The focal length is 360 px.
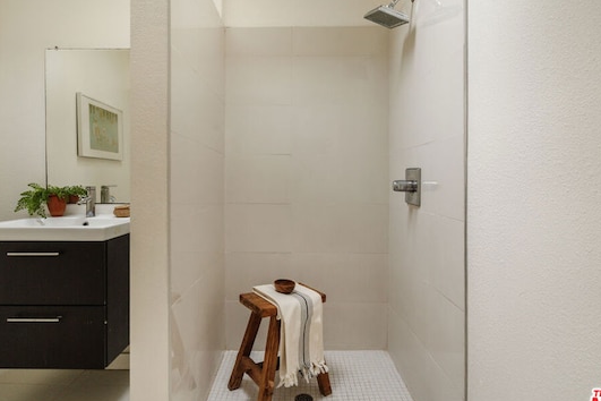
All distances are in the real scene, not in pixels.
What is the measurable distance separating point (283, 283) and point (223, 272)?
1.65 feet

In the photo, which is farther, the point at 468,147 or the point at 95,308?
the point at 95,308

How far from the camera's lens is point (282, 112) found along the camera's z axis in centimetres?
209

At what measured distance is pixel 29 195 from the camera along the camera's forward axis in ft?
6.31

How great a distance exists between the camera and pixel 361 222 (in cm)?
216

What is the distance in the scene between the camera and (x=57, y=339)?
1.53 meters

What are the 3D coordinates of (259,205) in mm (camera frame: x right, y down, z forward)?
(-244, 29, 2120)

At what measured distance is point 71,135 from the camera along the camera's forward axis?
6.71 ft

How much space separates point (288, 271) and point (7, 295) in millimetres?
1367

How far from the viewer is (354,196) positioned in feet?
7.04

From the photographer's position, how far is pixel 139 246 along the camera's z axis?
114cm

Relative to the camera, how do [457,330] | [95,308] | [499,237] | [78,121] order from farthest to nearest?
1. [78,121]
2. [95,308]
3. [457,330]
4. [499,237]

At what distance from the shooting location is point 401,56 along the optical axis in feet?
6.05

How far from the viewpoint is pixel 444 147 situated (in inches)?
52.9

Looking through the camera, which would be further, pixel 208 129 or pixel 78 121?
pixel 78 121

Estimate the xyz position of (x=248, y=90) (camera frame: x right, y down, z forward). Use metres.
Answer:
(-0.31, -0.65, 2.07)

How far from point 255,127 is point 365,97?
0.67 meters

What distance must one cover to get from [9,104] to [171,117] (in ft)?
5.27

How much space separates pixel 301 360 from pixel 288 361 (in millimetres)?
81

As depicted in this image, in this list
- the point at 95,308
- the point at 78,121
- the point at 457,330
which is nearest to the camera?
the point at 457,330

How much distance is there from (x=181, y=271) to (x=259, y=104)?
1.16 metres

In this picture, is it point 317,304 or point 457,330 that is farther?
point 317,304

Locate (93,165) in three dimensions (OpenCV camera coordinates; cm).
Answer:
(-124, -21, 207)
